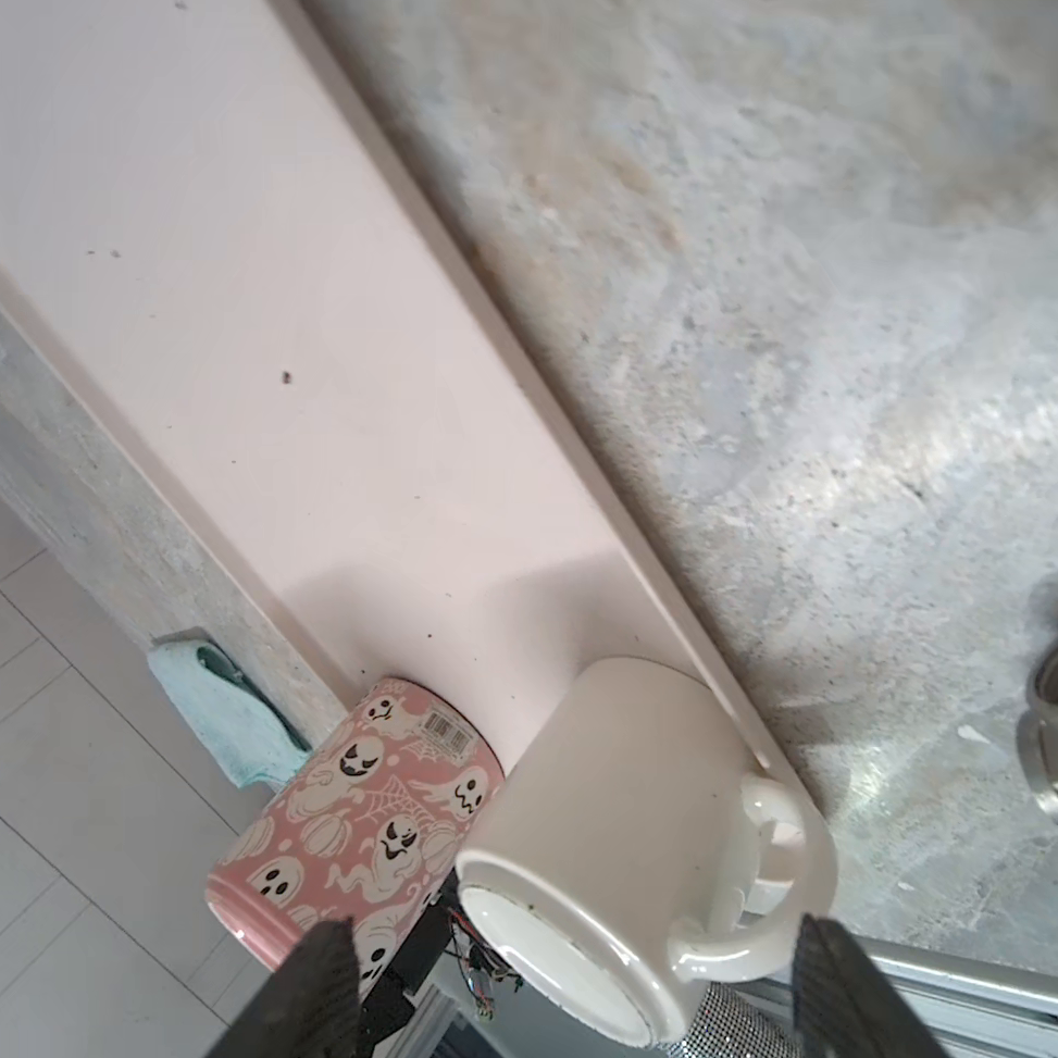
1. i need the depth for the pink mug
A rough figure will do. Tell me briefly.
About 310 mm from the camera.
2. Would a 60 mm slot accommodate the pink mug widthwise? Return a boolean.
False
